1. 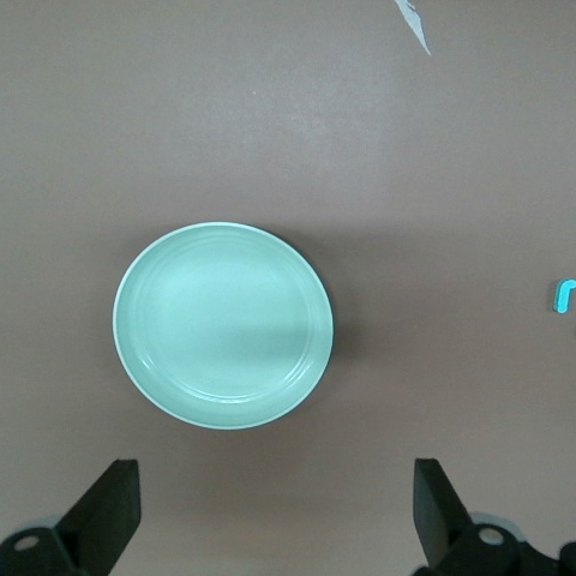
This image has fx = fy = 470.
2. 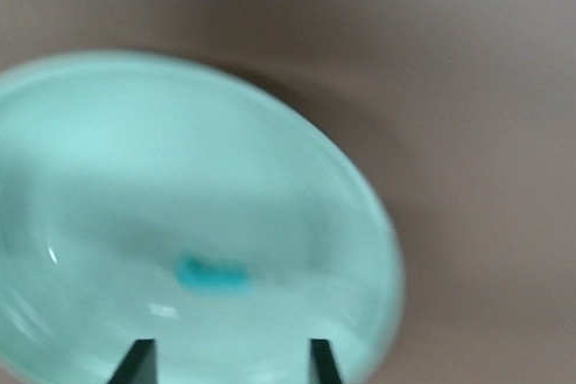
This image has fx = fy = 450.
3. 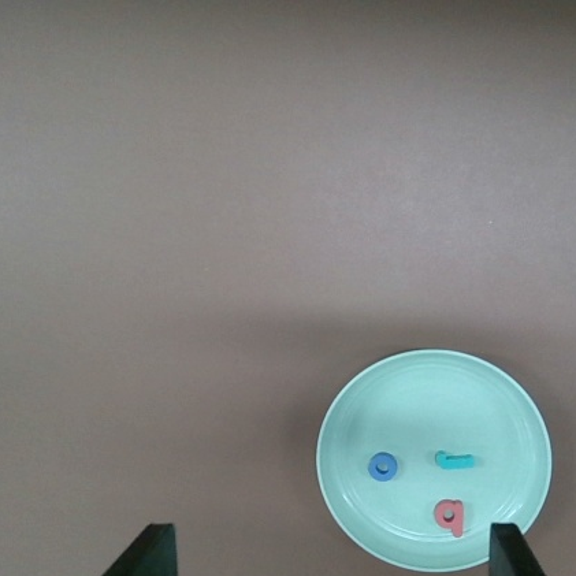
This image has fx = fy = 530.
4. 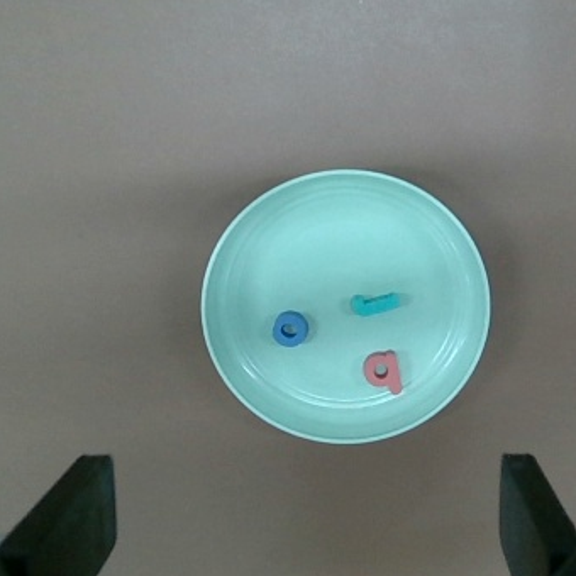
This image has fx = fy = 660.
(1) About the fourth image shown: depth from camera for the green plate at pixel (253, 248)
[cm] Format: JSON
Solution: {"result_cm": 45.6}
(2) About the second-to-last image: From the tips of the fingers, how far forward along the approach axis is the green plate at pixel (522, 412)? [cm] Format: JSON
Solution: {"result_cm": 28.4}
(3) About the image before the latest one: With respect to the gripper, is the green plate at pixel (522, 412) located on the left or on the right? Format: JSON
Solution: {"result": "right"}
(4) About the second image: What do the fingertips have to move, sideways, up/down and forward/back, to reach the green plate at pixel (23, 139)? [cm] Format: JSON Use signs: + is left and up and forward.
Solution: {"left_cm": 8.2, "up_cm": 8.1, "forward_cm": 1.9}
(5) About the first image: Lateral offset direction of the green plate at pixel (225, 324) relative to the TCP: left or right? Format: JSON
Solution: {"result": "left"}
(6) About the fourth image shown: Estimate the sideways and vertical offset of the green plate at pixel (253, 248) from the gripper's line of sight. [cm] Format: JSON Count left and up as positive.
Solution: {"left_cm": 5.8, "up_cm": 1.8}
